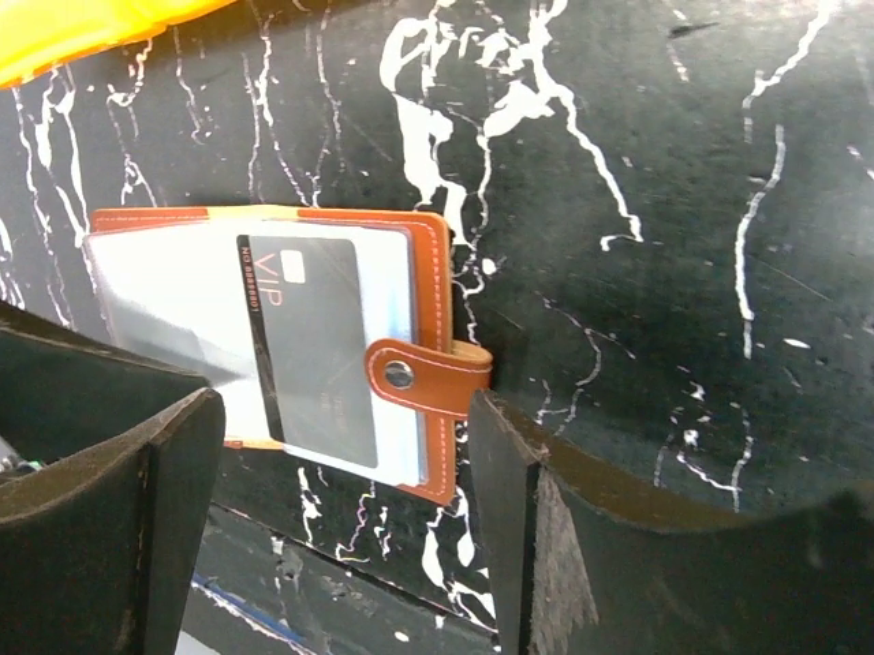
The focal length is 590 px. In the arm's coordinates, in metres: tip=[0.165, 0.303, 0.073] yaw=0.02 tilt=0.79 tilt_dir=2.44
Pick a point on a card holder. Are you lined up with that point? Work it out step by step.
Card holder: pixel (425, 374)
Where the gripper would land, going straight down: (425, 351)
Offset right in the image ≈ 0.001 m
Offset up in the image ≈ -0.007 m
Image right, in the arm's axes = (cos(yaw), sin(yaw)) = (cos(0.02), sin(0.02)) = (1.000, 0.020)
Image up, in the arm's axes = (-sin(yaw), cos(yaw)) = (-0.020, 1.000)
Move = offset right × image right + offset up × image up = 0.001 × (1.000, 0.020) + (-0.007) × (-0.020, 1.000) = (0.001, -0.007) m
Target = tip + move = (0.165, 0.303) + (0.001, -0.007) = (0.166, 0.296) m
Length of the move = √(0.001² + (-0.007)²) = 0.007 m
Lined up (within 0.02 m)? 0.007 < 0.02, so yes
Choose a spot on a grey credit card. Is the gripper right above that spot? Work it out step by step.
Grey credit card: pixel (301, 272)
Where the gripper would land, going straight down: (425, 351)
Offset right in the image ≈ -0.053 m
Offset up in the image ≈ 0.015 m
Image right, in the arm's axes = (cos(yaw), sin(yaw)) = (cos(0.02), sin(0.02)) = (1.000, 0.020)
Image up, in the arm's axes = (-sin(yaw), cos(yaw)) = (-0.020, 1.000)
Move = offset right × image right + offset up × image up = -0.053 × (1.000, 0.020) + 0.015 × (-0.020, 1.000) = (-0.053, 0.014) m
Target = tip + move = (0.165, 0.303) + (-0.053, 0.014) = (0.112, 0.317) m
Length of the move = √((-0.053)² + 0.014²) = 0.055 m
Lined up (within 0.02 m)? 0.055 ≥ 0.02, so no
